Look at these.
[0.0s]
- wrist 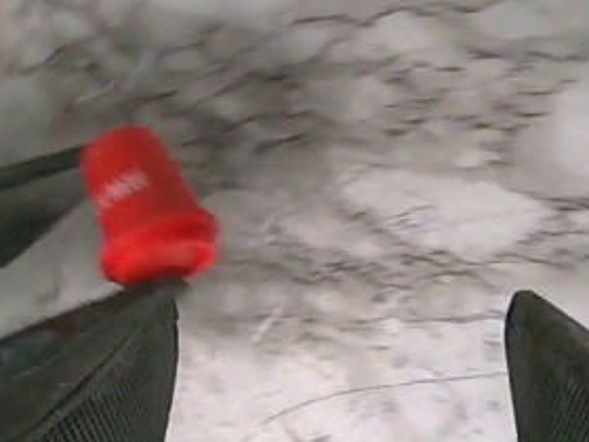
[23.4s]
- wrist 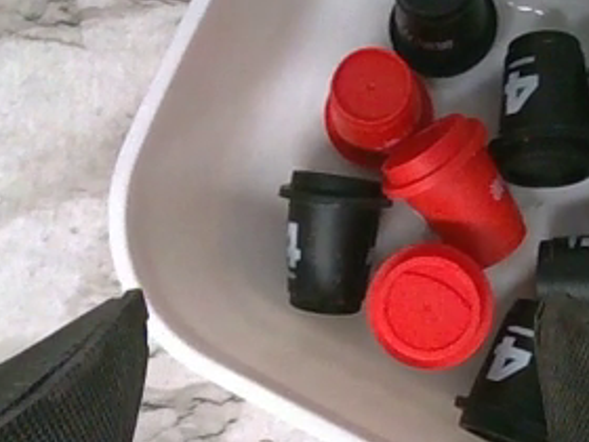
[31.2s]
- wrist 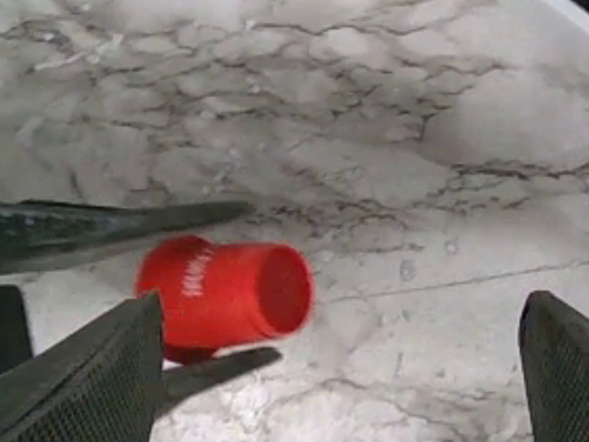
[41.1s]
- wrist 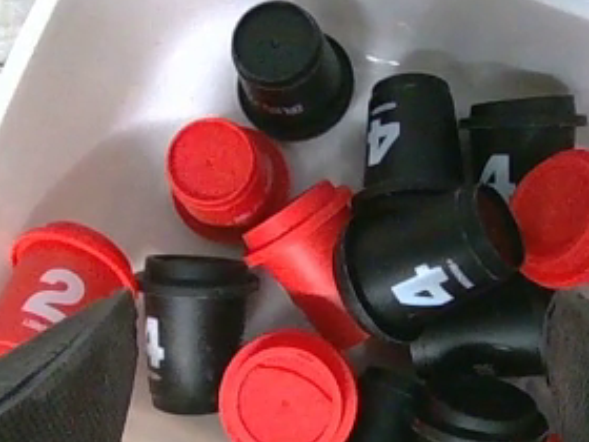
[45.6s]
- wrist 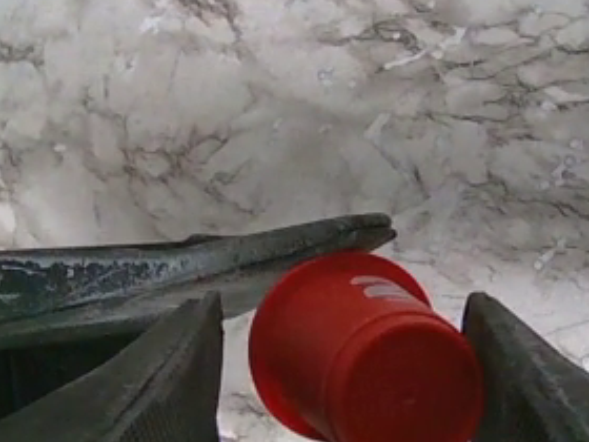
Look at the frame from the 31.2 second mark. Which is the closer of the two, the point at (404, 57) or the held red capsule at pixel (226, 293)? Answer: The closer one is the held red capsule at pixel (226, 293).
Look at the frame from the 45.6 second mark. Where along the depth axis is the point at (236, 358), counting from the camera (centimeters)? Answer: Roughly 44.6 cm from the viewpoint.
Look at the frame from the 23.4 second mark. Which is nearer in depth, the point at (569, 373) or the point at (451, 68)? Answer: The point at (569, 373) is closer.
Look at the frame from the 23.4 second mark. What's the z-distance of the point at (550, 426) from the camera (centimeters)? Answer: It's roughly 13.7 cm from the lens.
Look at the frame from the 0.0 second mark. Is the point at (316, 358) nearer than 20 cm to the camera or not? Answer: No.
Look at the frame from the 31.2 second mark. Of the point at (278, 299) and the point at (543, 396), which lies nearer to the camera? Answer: Closer: the point at (543, 396)
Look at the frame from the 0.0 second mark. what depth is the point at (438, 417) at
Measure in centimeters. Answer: The point at (438, 417) sits about 27.5 cm away.
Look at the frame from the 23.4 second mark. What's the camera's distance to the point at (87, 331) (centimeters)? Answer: That's 12.4 cm.
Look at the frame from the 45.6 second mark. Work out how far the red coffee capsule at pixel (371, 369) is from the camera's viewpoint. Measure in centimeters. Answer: Maybe 11.9 cm.
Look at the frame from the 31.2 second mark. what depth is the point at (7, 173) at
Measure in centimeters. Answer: About 40.8 cm from the camera.
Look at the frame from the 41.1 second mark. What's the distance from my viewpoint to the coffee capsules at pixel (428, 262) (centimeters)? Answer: About 19.9 cm from the camera.
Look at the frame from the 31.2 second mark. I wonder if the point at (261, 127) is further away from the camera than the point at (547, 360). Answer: Yes.
